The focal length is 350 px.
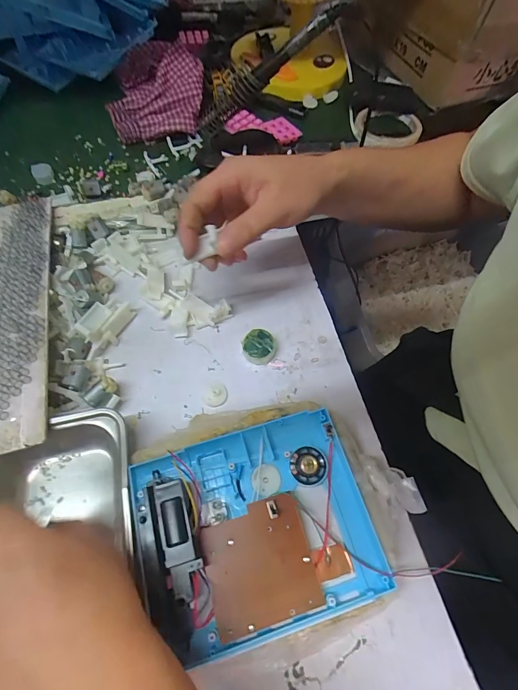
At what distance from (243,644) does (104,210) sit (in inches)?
17.20

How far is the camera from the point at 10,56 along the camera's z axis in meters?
0.57

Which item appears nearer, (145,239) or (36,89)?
(145,239)

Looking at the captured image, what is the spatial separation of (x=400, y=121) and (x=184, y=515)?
24.47 inches

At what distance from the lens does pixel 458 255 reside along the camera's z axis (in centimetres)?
101.3

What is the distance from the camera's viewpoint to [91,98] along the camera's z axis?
51.5 centimetres

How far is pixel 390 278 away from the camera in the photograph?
39.00 inches

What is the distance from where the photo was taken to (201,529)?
0.822 feet

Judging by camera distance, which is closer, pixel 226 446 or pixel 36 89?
pixel 226 446

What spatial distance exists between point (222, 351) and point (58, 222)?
0.25m

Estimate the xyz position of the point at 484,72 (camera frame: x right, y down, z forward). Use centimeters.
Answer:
(33.6, -40.7, 52.5)

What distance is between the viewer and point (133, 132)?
0.48 m

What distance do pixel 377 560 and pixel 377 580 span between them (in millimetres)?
13

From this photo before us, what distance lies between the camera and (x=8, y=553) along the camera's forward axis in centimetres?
16.6

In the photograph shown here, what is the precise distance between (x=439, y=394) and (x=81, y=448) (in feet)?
1.17

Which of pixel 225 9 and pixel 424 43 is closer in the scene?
pixel 424 43

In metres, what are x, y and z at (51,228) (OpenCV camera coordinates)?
(-0.233, -0.130, 0.394)

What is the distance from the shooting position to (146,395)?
1.105 feet

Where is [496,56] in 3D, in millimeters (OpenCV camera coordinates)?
(344, -419, 510)

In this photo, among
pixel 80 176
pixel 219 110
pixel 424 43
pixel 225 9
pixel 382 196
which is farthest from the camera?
pixel 225 9

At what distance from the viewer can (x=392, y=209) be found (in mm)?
352

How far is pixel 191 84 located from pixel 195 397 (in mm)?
445

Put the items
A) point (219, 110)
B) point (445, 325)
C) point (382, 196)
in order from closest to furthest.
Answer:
1. point (382, 196)
2. point (219, 110)
3. point (445, 325)
